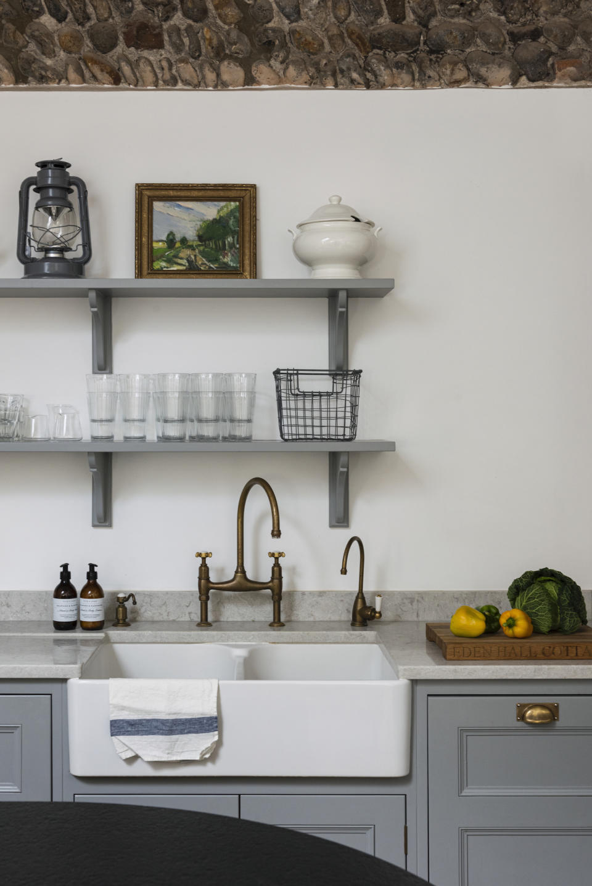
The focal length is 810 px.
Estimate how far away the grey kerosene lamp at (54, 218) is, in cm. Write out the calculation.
Opposite edges: (54, 159), (54, 278)
Real size ≈ 33.4 cm
Apparent size = 278 - 159 = 119 px
Distance = focal length × real size / apparent size = 810 × 33.4 / 119 = 227.3 cm
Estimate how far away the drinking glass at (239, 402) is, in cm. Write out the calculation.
Opposite edges: (239, 372), (238, 440)
Real size ≈ 18.7 cm
Apparent size = √((239 - 238)² + (440 - 372)²) = 68 px
Distance = focal length × real size / apparent size = 810 × 18.7 / 68 = 222.8 cm
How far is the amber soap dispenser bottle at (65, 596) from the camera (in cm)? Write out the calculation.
Opposite edges: (65, 563), (65, 630)
Real size ≈ 18.9 cm
Apparent size = 630 - 563 = 67 px
Distance = focal length × real size / apparent size = 810 × 18.9 / 67 = 228.5 cm
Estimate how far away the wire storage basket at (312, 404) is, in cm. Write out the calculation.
Opposite edges: (276, 404), (359, 404)
Real size ≈ 23.4 cm
Apparent size = 359 - 276 = 83 px
Distance = focal length × real size / apparent size = 810 × 23.4 / 83 = 228.4 cm
